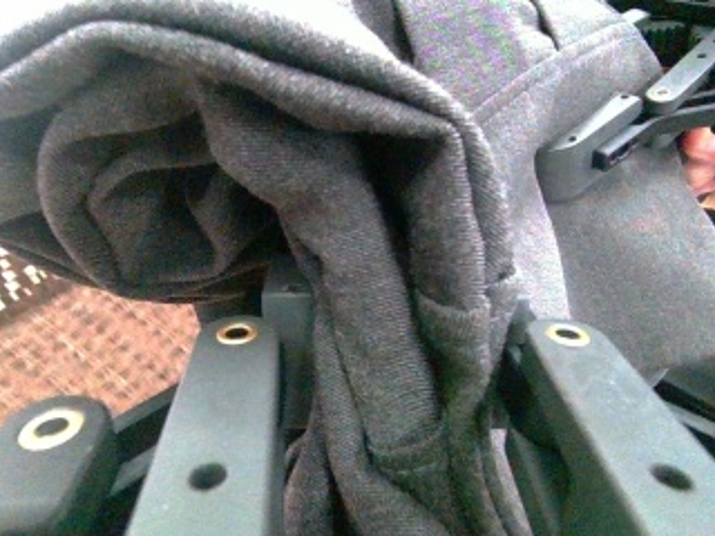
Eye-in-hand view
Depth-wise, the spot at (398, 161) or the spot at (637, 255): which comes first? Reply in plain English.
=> Of the spot at (398, 161) and the spot at (637, 255), the shallower in depth is the spot at (398, 161).
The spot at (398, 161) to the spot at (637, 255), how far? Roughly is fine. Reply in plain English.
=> distance from the spot at (398, 161) to the spot at (637, 255) is roughly 13 cm
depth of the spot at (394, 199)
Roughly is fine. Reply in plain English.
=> The distance from the camera to the spot at (394, 199) is 8 cm.
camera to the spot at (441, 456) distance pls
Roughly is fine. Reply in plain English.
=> The spot at (441, 456) is at a depth of 8 cm.
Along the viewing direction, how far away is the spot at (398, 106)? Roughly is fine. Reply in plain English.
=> From the lens, the spot at (398, 106) is about 7 cm away.
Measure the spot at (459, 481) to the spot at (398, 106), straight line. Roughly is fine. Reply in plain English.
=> A string stretched from the spot at (459, 481) to the spot at (398, 106) would measure 6 cm.
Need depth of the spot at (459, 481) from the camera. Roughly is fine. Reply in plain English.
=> The spot at (459, 481) has a depth from the camera of 8 cm.
